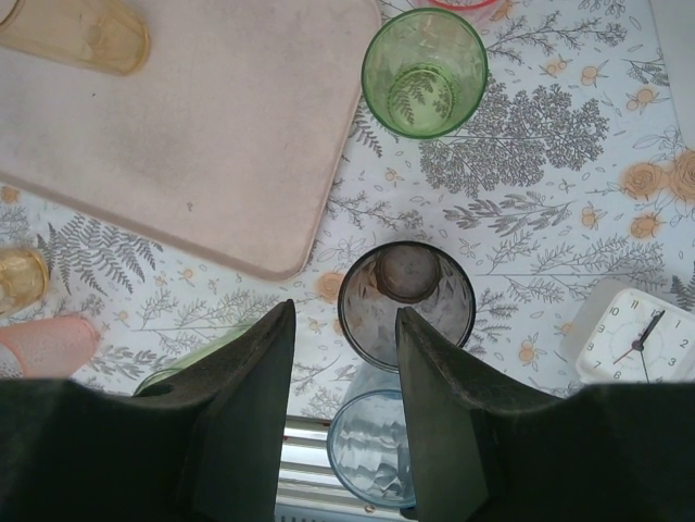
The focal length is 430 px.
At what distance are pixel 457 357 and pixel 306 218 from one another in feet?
1.027

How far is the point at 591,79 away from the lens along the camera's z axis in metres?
0.348

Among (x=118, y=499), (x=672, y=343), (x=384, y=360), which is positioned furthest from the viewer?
(x=672, y=343)

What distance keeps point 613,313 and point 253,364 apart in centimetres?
35.0

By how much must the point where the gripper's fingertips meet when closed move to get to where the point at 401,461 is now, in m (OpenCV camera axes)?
(0.035, 0.112, 0.128)

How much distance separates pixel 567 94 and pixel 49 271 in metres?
0.531

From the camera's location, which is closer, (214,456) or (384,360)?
(214,456)

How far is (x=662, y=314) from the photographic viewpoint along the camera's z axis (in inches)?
13.31

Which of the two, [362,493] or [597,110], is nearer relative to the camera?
[362,493]

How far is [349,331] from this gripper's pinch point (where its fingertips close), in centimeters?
12.2

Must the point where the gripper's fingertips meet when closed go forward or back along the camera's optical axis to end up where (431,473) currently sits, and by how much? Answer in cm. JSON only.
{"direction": "back", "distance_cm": 6.6}

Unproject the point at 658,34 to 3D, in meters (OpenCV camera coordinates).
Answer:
(0.245, -0.178, 0.335)

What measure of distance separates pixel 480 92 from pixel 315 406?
0.321 meters

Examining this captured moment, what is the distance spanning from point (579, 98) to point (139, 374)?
499mm

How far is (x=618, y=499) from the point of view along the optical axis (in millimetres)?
32

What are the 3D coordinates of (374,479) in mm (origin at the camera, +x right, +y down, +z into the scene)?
(16, 145, 281)

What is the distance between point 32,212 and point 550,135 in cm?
51.1

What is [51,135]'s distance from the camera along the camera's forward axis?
42.1 centimetres

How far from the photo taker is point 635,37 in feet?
1.112

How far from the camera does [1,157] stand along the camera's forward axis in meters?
0.433

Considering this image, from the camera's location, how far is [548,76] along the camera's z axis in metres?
0.352

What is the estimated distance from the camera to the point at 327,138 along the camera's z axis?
38.3cm

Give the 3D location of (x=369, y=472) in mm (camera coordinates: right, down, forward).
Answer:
(13, 140, 280)

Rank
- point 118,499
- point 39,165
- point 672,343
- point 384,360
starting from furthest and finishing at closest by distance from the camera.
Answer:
point 39,165 → point 672,343 → point 384,360 → point 118,499

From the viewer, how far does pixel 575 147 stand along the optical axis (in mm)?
358

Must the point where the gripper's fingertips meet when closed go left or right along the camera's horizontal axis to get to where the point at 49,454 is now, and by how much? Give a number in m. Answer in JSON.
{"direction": "left", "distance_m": 0.021}

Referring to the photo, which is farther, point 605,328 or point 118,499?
point 605,328
